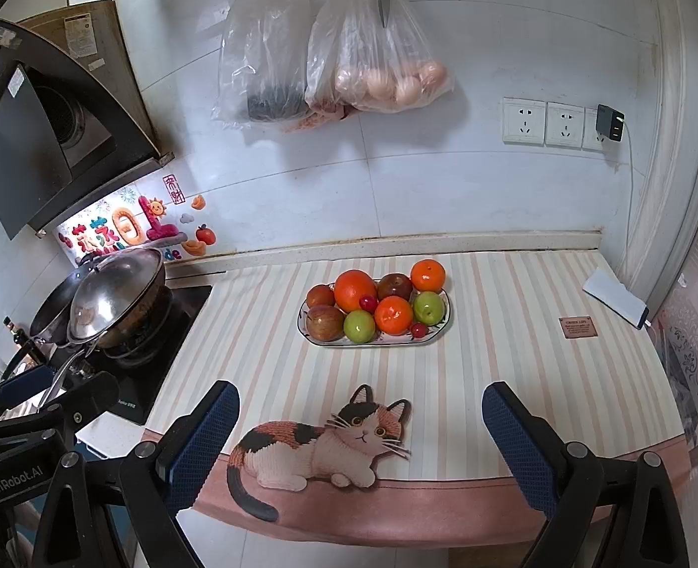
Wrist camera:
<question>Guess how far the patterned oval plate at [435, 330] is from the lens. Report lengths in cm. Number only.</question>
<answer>49.1</answer>
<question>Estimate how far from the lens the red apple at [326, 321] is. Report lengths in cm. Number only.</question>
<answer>50.0</answer>
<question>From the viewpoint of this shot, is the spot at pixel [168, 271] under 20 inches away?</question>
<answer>No.</answer>
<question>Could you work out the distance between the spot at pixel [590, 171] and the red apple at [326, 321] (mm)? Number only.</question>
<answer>622</answer>
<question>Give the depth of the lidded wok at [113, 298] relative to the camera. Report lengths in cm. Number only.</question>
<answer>50.5</answer>
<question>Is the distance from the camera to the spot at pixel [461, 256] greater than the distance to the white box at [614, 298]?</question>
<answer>Yes.</answer>
